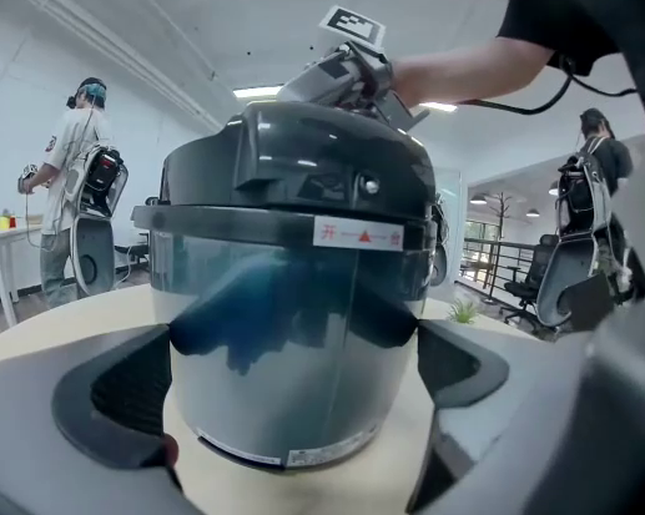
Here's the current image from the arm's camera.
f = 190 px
The depth at the spot at <392, 117> is 16 cm.
The picture puts the spot at <443, 131> at a depth of 324 cm.
In camera coordinates, the spot at <397, 106> has a depth of 16 cm.
Of the spot at <162, 150> and the spot at <193, 126>, the camera is farther from the spot at <193, 126>.
